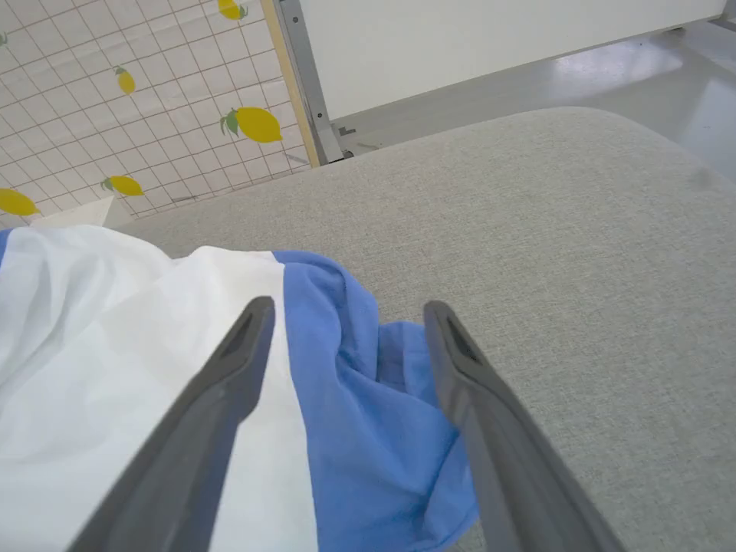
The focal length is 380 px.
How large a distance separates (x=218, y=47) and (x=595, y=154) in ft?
2.13

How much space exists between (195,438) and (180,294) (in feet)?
0.60

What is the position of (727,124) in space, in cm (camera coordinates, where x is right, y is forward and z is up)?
(75.7, 82.2, 31.9)

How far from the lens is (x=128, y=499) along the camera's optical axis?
5.4 cm

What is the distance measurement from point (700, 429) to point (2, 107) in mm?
1025

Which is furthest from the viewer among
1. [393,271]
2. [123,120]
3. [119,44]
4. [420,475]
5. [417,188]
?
[123,120]

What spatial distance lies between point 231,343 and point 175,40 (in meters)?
0.76

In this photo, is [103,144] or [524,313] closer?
[524,313]

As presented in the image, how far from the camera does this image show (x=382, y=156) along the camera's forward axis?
1.215ft

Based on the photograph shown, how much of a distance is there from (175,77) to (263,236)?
577 millimetres

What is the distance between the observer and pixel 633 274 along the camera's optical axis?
0.788 ft

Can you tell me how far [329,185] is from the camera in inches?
13.45

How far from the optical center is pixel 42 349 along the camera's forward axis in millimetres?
206

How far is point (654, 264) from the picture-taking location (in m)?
0.24

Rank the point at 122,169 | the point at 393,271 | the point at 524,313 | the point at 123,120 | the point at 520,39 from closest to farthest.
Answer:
the point at 524,313 → the point at 393,271 → the point at 123,120 → the point at 122,169 → the point at 520,39

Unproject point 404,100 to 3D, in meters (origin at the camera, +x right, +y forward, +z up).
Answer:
(0.097, 1.005, 0.463)

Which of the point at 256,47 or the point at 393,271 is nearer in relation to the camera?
the point at 393,271

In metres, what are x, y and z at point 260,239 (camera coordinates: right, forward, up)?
(-0.086, 0.298, 0.029)

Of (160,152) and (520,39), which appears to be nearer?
(160,152)

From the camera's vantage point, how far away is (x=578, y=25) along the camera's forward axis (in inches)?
38.28

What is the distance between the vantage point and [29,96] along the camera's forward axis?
62.8 centimetres

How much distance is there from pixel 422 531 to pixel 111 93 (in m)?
0.85

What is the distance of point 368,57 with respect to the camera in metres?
0.91
